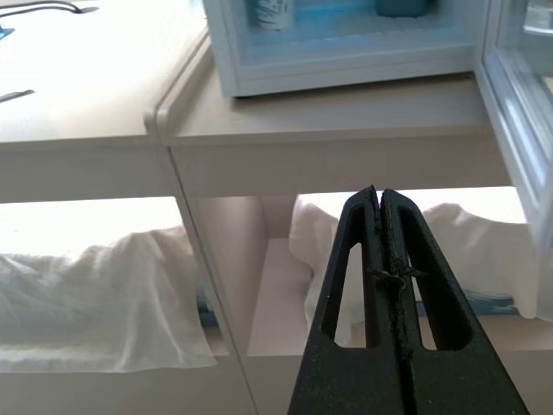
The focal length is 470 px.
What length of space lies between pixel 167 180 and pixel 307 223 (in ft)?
1.062

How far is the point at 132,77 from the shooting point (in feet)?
2.610

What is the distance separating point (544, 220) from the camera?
331 mm

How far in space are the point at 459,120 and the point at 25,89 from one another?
0.650 metres

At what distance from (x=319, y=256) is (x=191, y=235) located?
293 millimetres

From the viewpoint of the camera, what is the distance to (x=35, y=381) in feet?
3.415

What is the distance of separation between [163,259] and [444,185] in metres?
0.547

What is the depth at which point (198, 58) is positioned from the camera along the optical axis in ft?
2.491

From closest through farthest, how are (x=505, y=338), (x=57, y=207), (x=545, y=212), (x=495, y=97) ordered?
1. (x=545, y=212)
2. (x=495, y=97)
3. (x=505, y=338)
4. (x=57, y=207)

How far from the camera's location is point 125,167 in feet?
2.205

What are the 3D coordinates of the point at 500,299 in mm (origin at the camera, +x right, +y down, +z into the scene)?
(438, 180, 883)

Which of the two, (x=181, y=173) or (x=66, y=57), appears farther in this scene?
(x=66, y=57)

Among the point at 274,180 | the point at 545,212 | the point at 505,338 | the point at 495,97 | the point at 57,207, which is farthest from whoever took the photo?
the point at 57,207

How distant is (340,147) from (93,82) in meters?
0.429

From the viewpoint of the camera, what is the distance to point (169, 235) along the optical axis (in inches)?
36.53

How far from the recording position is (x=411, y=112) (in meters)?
0.598

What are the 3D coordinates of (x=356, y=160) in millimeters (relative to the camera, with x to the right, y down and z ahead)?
(104, -60, 613)

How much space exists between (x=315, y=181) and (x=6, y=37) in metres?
0.776

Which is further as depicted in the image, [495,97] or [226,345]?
[226,345]

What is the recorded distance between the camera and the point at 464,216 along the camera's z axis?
80.3 cm

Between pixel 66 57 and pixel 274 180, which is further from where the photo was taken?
pixel 66 57

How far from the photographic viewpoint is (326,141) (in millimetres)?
600

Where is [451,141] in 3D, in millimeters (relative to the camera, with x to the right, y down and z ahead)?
(219, -83, 580)
